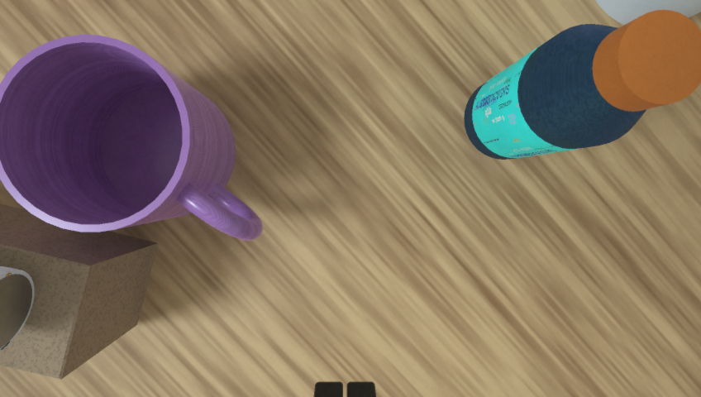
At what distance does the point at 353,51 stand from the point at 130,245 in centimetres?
16.7

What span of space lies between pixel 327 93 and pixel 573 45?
0.135 metres

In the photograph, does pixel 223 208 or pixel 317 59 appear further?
pixel 317 59

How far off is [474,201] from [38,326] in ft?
0.750

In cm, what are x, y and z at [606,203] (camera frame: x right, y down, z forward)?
(16.0, 0.3, 26.1)

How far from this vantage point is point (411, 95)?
25.3cm

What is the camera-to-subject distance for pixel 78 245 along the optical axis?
0.662ft

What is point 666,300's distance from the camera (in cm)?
26.5

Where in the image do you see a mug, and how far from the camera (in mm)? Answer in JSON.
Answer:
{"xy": [114, 141], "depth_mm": 241}

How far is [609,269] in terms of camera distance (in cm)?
26.2

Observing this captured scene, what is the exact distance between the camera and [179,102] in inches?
6.60

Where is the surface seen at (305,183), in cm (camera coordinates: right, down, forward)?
(-2.7, -0.9, 25.1)

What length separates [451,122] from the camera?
25.5 cm

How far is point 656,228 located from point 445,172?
139 millimetres

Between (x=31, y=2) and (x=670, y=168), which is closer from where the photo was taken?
(x=31, y=2)

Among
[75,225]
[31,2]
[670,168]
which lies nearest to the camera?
[75,225]

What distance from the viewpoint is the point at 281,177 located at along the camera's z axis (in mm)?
250

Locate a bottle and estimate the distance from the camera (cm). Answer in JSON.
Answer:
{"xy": [585, 86], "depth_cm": 15.1}

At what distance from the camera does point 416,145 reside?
254 millimetres
